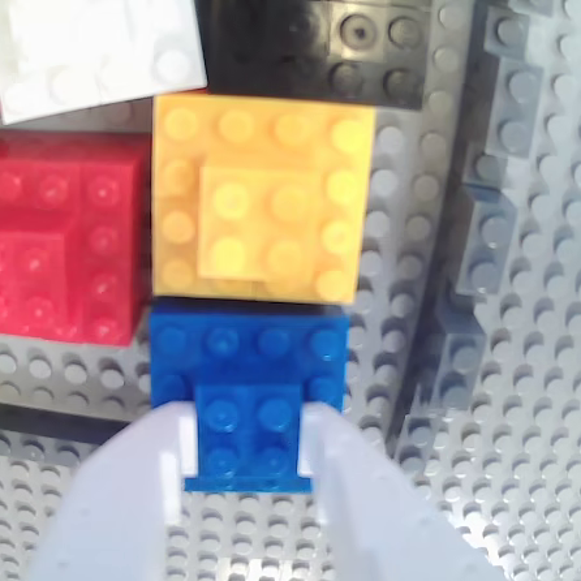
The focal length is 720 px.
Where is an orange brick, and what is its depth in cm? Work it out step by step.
Location: (261, 185)
Endpoints: (152, 193), (364, 203)
Apparent size = √((364 − 152)² + (203 − 193)²) = 212 px
True size ≈ 3.2 cm
Depth = focal length × true size / apparent size = 720 × 3.2 / 212 = 10.9 cm
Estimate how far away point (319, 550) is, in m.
0.171
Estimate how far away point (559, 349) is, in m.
0.139
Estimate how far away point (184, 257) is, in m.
0.113
